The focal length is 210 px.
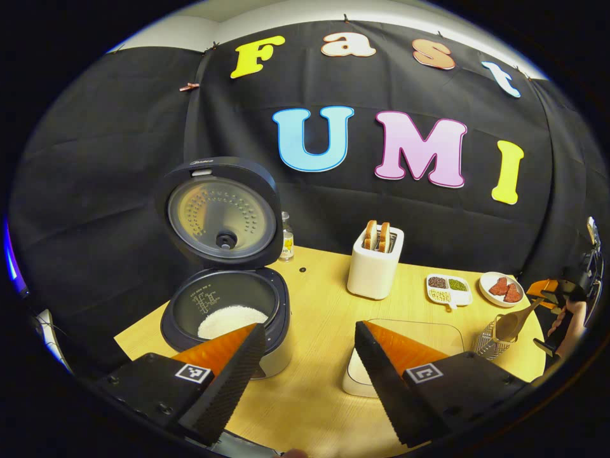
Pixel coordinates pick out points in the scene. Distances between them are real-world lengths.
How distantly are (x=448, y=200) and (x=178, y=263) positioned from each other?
129.5cm

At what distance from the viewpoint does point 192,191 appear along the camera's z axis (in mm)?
292

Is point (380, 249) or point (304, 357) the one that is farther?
point (380, 249)

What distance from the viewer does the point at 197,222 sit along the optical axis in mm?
345

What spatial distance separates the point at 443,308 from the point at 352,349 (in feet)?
0.99

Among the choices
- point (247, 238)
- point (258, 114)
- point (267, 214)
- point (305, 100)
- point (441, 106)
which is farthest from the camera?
point (258, 114)

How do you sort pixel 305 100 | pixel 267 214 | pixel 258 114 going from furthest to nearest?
pixel 258 114, pixel 305 100, pixel 267 214

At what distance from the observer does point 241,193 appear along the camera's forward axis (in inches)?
11.88

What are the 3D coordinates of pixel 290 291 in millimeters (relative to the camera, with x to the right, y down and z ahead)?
(-42, 206, 562)

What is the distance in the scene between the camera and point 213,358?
8.2 cm

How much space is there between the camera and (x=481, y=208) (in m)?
0.57

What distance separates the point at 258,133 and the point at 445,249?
3.178 feet

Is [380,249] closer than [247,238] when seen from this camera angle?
No

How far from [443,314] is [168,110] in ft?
4.79

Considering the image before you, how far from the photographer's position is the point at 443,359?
2.43 inches

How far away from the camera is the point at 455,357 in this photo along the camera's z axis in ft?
0.19

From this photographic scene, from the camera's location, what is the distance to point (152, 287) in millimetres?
759

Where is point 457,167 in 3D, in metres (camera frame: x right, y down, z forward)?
(0.558, -0.262, 0.561)

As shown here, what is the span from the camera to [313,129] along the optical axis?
0.71 meters

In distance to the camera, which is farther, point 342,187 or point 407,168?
point 342,187

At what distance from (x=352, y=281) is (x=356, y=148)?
53.3 centimetres

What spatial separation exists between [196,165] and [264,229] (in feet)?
0.57

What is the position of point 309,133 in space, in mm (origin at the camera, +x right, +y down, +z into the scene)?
(14, -428, 725)
